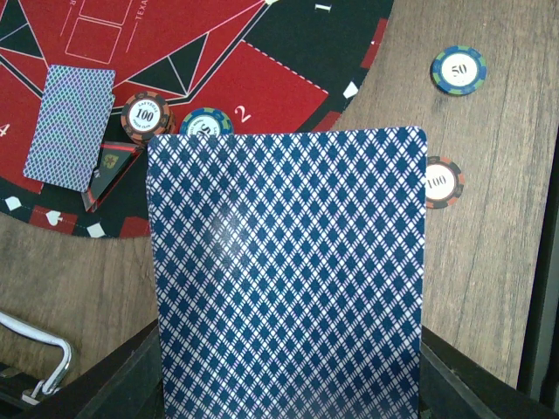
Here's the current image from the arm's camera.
Seen from the camera, pixel (42,38) lies at a depth of 0.309 m.
Straight-line distance, pixel (42,38) to pixel (470,111): 0.376 m.
The depth of pixel (219,313) is 0.077 m.
